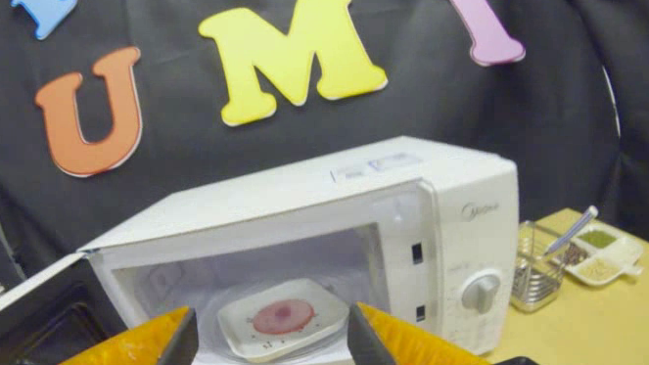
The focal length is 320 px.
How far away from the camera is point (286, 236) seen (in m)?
0.26

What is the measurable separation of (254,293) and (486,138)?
58.8 cm

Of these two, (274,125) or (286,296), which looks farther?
(274,125)

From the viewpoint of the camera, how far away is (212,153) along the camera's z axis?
58.8 centimetres

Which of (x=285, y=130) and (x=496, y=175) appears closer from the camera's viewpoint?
(x=496, y=175)

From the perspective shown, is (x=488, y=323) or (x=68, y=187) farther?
(x=68, y=187)

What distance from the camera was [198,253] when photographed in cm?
26.2

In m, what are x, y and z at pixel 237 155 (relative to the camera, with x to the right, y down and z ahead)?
(-0.170, -0.062, 0.597)

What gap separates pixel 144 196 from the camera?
0.57 meters

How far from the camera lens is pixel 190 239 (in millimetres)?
259

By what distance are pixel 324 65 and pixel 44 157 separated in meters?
0.67

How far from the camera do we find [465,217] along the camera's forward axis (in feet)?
0.77

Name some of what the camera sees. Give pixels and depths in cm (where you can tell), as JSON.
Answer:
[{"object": "white plate", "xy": [259, 335], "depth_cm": 34.9}, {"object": "utensil", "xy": [573, 230]}, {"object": "small divided dish", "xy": [603, 256]}]

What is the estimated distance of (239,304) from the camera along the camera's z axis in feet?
1.39

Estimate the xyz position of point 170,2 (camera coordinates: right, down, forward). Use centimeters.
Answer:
(-32.1, -47.5, 53.6)

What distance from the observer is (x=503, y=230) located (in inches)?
9.43

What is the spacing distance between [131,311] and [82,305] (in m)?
0.07

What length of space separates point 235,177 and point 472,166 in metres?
0.46
